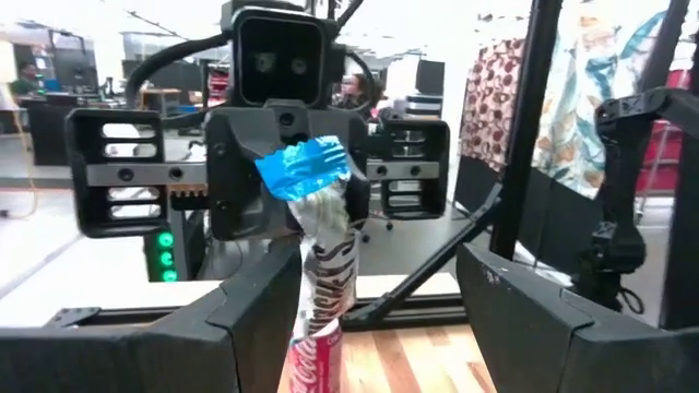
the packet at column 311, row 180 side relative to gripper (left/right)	left
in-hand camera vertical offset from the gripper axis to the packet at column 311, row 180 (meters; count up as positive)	0.028
